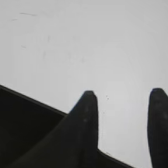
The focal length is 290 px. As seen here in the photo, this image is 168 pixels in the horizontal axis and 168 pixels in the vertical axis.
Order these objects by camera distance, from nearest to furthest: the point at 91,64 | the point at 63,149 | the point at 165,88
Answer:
the point at 63,149, the point at 165,88, the point at 91,64

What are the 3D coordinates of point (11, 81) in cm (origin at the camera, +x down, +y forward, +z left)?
(-0.5, 40.8, 9.6)

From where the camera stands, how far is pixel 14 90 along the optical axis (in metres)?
0.400

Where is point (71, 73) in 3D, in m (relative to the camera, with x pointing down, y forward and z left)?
(-0.015, 0.395, 0.017)

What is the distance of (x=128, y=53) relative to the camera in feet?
1.287

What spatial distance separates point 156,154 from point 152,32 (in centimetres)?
32.1

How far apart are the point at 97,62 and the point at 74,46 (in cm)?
4.4

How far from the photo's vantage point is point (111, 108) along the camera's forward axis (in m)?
0.360

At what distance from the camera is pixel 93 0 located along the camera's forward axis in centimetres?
45.0

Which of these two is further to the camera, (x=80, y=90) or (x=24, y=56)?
(x=24, y=56)

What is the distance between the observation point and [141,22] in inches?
16.26

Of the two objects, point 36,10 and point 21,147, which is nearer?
point 36,10

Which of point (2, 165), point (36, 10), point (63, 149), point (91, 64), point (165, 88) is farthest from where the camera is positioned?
point (2, 165)

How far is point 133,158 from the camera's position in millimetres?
327

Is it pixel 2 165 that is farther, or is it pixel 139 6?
pixel 2 165

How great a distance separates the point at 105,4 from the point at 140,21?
0.216 ft

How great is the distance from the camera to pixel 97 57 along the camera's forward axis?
39.9 cm

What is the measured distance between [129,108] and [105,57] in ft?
0.270

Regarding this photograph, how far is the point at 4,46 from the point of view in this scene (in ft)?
1.437

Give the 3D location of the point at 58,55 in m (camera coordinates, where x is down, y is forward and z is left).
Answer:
(-0.040, 0.412, 0.036)

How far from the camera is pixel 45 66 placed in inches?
16.05

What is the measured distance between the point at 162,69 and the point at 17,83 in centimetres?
19.4
